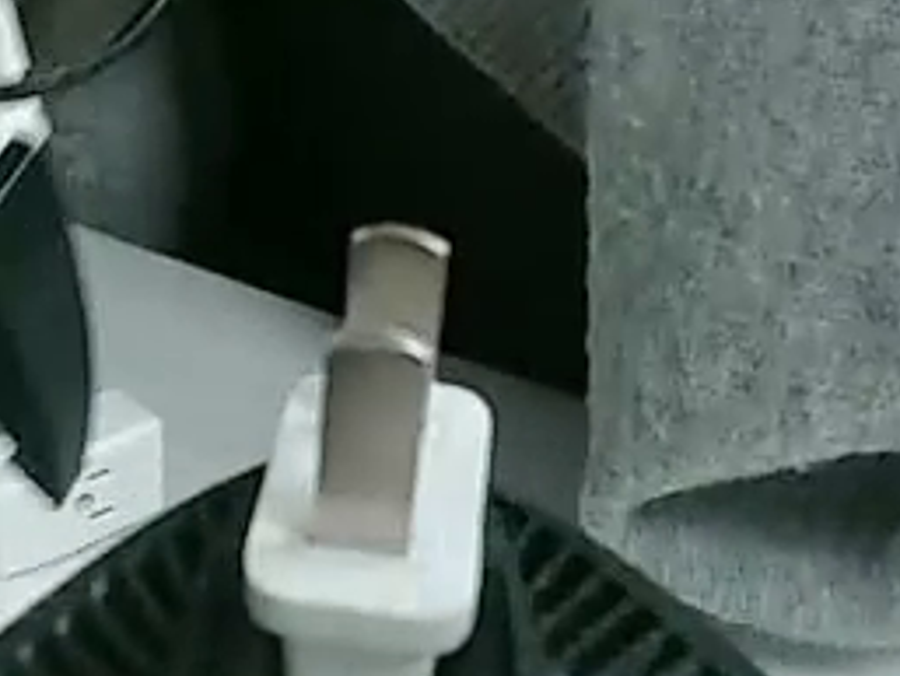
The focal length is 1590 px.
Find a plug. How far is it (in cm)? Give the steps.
Pixel: (365, 534)
Edge pixels: (245, 558), (479, 578)
Size in the image = √((479 − 245)² + (578 − 558)²) = 235 px
Actual size ≈ 1.7 cm
Distance from the camera = focal length × actual size / size in the image = 1590 × 1.7 / 235 = 11.5 cm
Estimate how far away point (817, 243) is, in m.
0.332
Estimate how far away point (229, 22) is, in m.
0.524
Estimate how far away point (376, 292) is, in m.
0.114
